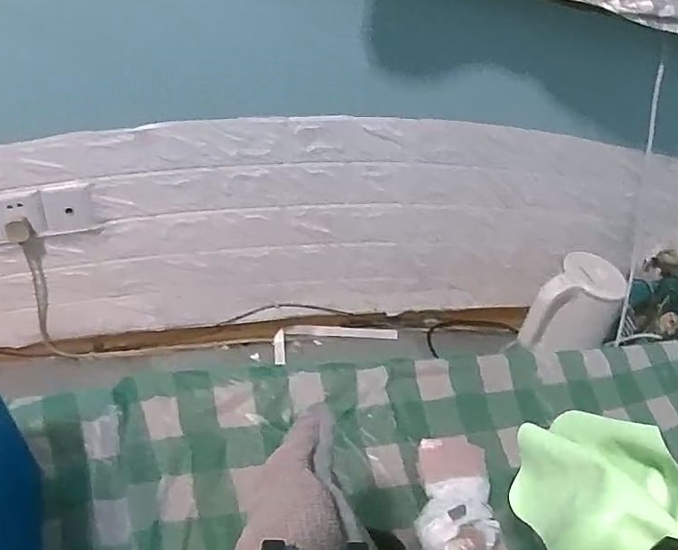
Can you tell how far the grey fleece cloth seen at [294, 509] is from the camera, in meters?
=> 0.127 m
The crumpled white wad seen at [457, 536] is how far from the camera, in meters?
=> 0.317 m
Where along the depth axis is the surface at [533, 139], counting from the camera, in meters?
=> 0.858 m
